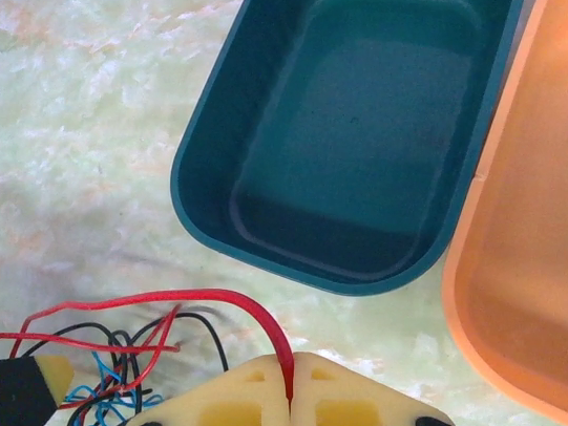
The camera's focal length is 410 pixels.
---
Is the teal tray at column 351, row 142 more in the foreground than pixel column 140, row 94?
yep

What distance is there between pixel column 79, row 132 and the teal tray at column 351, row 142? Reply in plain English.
It's about 249 mm.

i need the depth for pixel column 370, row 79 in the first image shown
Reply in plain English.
Somewhere near 298 mm.

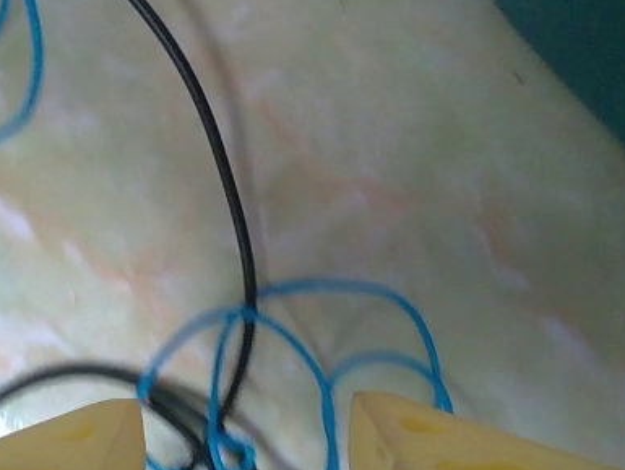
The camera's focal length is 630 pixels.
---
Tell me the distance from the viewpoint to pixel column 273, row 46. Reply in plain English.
It's 167 mm away.

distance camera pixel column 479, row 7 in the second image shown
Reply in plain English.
The depth is 176 mm.

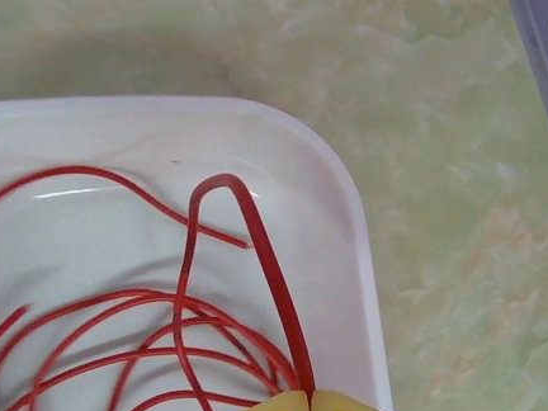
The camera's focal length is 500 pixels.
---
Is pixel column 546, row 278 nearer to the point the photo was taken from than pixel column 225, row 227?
nope

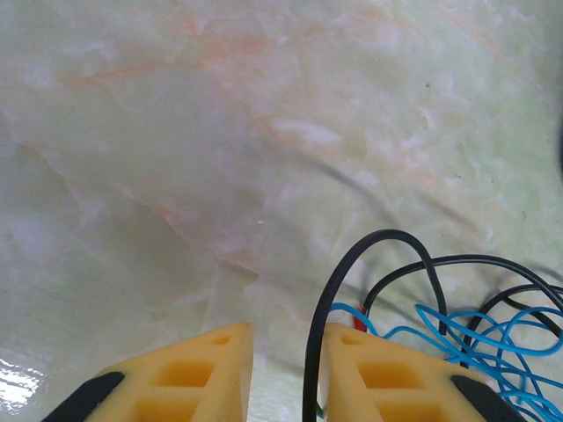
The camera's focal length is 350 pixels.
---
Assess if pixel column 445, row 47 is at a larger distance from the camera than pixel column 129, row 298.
yep

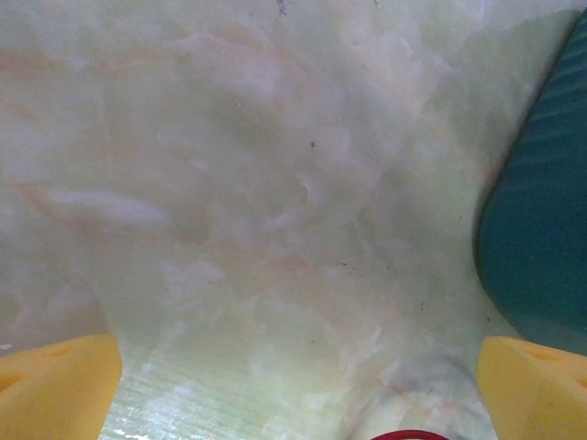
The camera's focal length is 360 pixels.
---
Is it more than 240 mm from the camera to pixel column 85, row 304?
nope

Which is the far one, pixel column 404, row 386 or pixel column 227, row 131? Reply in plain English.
Pixel column 404, row 386 is more distant.

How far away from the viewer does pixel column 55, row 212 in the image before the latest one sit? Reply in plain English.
Roughly 108 mm from the viewpoint.

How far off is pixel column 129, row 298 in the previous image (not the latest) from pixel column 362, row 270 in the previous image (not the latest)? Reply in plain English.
Around 92 mm, point to point.

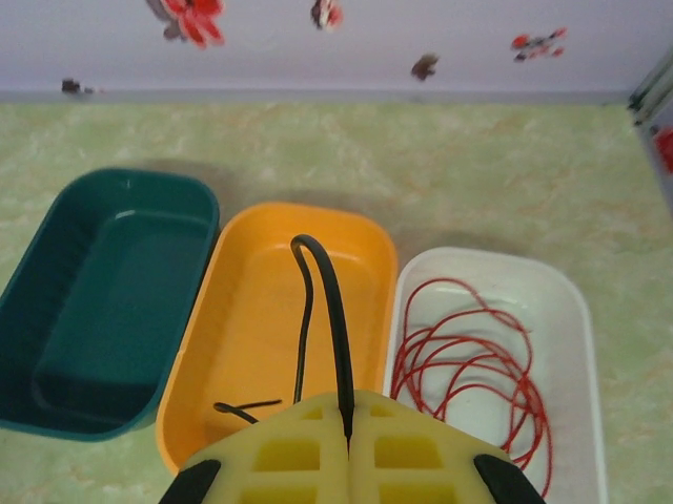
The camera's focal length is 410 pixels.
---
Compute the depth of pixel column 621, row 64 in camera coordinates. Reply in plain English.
I'd estimate 526 mm.

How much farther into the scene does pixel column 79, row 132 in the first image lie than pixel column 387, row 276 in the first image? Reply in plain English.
Pixel column 79, row 132 in the first image sits 120 mm further back.

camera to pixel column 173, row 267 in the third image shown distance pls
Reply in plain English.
Maybe 223 mm.

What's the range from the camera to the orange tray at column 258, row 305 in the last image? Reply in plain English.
Depth: 409 mm.

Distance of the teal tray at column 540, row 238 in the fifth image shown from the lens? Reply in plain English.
Close to 146 mm.

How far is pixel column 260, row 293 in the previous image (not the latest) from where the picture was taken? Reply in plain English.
It's about 122 mm away.

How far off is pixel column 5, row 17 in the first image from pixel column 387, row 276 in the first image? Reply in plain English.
I'd say 497 mm.

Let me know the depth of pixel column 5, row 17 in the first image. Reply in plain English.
Around 451 mm.

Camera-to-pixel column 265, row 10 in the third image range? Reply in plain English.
I'd say 262 mm.

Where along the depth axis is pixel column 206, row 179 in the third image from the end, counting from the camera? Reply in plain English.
Roughly 125 mm from the viewpoint.

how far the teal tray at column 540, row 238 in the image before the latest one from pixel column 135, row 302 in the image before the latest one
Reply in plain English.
Best guess: 153 mm.

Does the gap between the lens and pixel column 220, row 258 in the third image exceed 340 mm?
nope

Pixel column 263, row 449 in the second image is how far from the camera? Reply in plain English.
169 mm.

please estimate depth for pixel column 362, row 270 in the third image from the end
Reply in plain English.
It's roughly 148 mm from the lens.

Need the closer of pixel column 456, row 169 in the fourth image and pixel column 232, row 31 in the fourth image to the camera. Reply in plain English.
Pixel column 232, row 31 in the fourth image, by the look of it.

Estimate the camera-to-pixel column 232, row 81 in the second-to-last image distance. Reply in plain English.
About 115 mm from the camera.

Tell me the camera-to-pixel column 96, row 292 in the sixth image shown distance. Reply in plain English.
About 415 mm from the camera.

